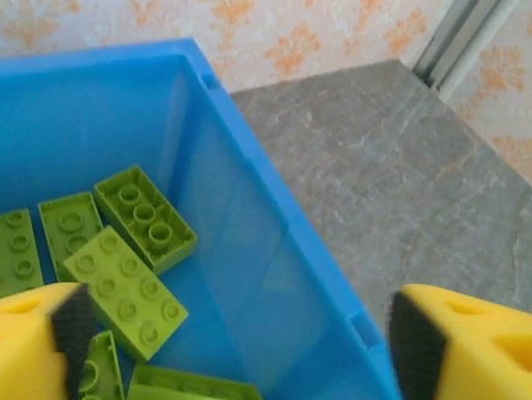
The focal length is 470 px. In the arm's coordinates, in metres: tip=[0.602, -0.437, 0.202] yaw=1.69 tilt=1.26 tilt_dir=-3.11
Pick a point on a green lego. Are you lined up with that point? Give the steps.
Green lego: pixel (130, 202)
Going straight down, the gripper lands: below the picture
Offset right in the picture ~ -0.030 m
Offset up in the picture ~ 0.128 m
Picture right, in the arm's axes = (cos(yaw), sin(yaw)) = (cos(1.69), sin(1.69)) = (-0.119, 0.993)
Picture up, in the arm's axes = (-sin(yaw), cos(yaw)) = (-0.993, -0.119)
Move = offset right * picture right + offset up * picture up = -0.030 * (-0.119, 0.993) + 0.128 * (-0.993, -0.119) = (-0.124, -0.045) m
New position = tip + move = (0.602, -0.437) + (-0.124, -0.045) = (0.478, -0.482) m
Distance to move = sqrt((-0.124)**2 + (-0.045)**2) = 0.132 m
Lined up (within 0.02 m)? 0.132 >= 0.02, so no
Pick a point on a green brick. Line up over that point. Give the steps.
Green brick: pixel (136, 305)
Going straight down, the gripper lands: below the picture
Offset right in the picture ~ -0.018 m
Offset up in the picture ~ 0.064 m
Picture right, in the arm's axes = (cos(yaw), sin(yaw)) = (cos(1.69), sin(1.69)) = (-0.119, 0.993)
Picture up, in the arm's axes = (-sin(yaw), cos(yaw)) = (-0.993, -0.119)
Move = offset right * picture right + offset up * picture up = -0.018 * (-0.119, 0.993) + 0.064 * (-0.993, -0.119) = (-0.061, -0.025) m
New position = tip + move = (0.602, -0.437) + (-0.061, -0.025) = (0.541, -0.462) m
Distance to move = sqrt((-0.061)**2 + (-0.025)**2) = 0.066 m
Lined up to begin with (within 0.02 m)? 0.066 >= 0.02, so no
